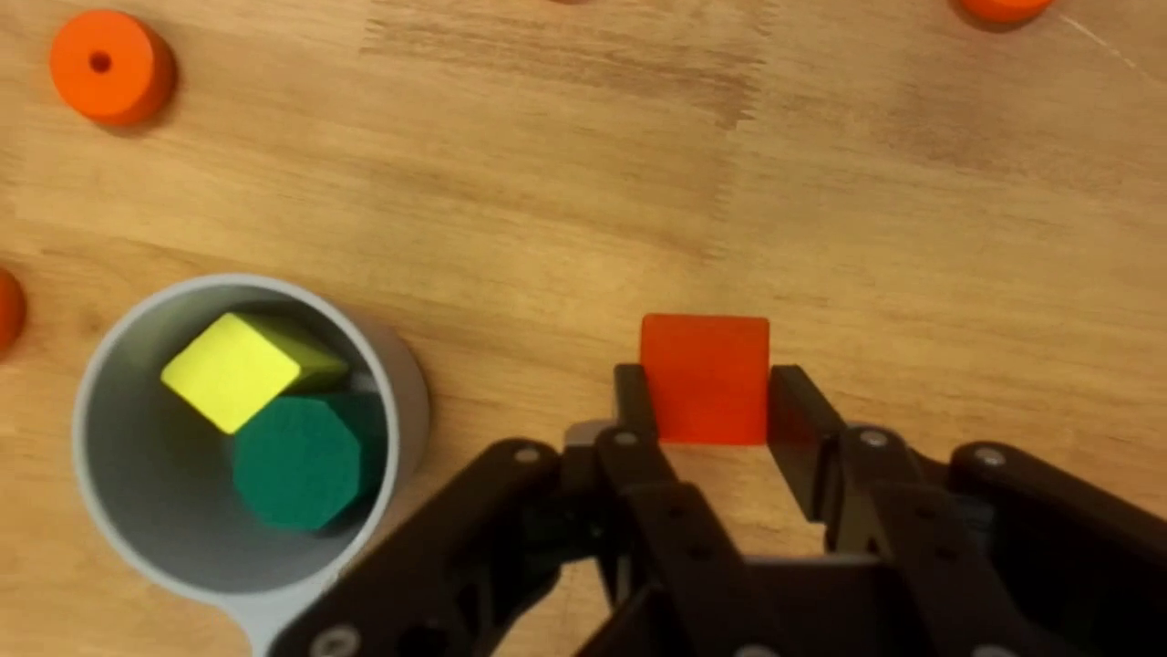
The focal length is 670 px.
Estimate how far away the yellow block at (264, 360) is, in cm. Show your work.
Actual span ≈ 3.7 cm
Edges: (203, 416), (299, 329)
Span in the image = √((299 − 203)² + (416 − 329)²) = 130 px
Depth = focal length × actual span / span in the image = 670 × 3.7 / 130 = 19.1 cm
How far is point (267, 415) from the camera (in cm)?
19.0
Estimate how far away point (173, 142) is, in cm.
23.1
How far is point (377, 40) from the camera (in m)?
0.228
